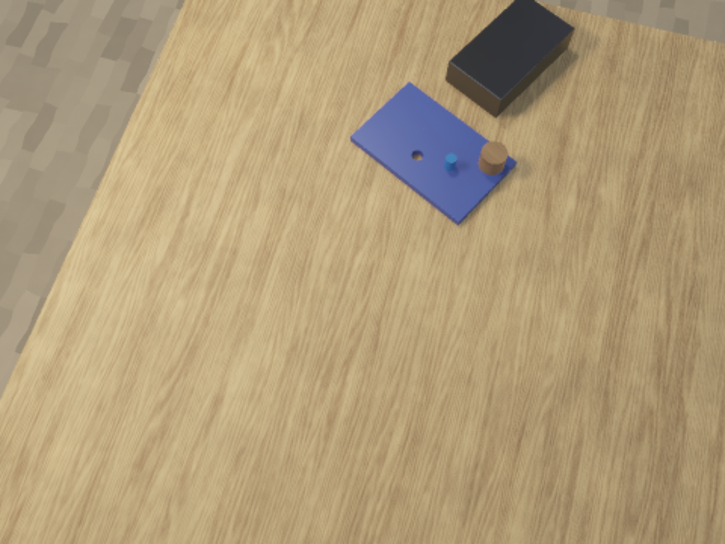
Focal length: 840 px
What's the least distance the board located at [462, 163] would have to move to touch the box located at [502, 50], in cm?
3.9 centimetres
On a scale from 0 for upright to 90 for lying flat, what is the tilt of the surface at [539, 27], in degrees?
90 degrees
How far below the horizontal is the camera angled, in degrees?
67 degrees
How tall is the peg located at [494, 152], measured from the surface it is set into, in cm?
2.8 centimetres
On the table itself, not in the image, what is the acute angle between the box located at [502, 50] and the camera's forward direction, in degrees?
41 degrees
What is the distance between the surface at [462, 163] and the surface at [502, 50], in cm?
16.8 centimetres
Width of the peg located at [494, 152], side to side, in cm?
3.4 centimetres
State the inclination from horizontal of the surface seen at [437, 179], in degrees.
0 degrees
